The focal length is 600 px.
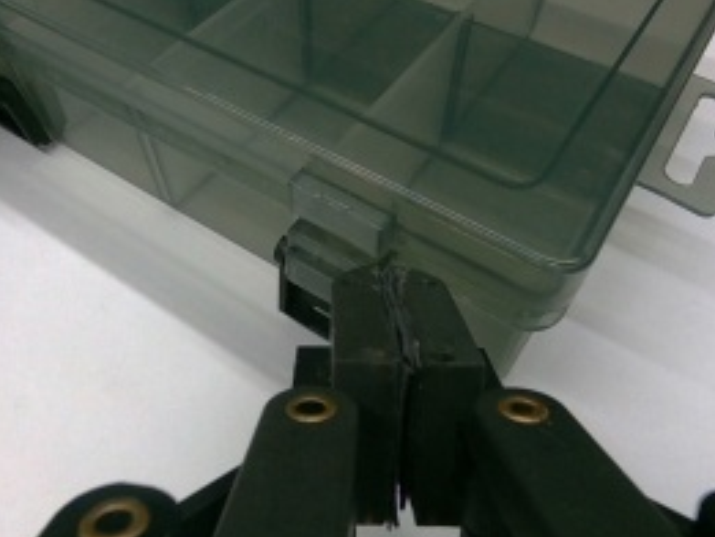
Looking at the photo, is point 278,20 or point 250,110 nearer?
point 250,110

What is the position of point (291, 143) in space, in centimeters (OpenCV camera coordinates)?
(-1.2, -2.2, 10.7)

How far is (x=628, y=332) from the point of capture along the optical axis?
14.3 centimetres

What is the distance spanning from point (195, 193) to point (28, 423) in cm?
6.4

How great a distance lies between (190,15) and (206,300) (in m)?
0.11

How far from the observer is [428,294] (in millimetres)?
99

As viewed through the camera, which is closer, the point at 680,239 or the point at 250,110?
the point at 250,110

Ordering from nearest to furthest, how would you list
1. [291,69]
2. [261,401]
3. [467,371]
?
1. [467,371]
2. [261,401]
3. [291,69]

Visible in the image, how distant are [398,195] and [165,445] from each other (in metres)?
0.07

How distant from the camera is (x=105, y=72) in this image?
12.5 cm

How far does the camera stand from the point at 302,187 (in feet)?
0.35

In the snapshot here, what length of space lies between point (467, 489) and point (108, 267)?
4.39 inches

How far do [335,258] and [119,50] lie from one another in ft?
0.21

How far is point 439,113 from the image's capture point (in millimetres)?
160

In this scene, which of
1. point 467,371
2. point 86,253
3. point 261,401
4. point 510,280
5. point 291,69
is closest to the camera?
point 467,371

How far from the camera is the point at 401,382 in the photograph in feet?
0.24

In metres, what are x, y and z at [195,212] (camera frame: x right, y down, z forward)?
(-0.042, -0.015, 0.154)

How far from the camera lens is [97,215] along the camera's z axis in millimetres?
159

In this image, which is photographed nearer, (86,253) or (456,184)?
(456,184)

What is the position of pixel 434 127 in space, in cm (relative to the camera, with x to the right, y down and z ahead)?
(2.0, -3.8, 16.2)

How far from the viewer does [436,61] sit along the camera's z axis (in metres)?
0.14

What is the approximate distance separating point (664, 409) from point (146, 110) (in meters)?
0.13

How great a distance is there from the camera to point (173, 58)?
4.72 inches
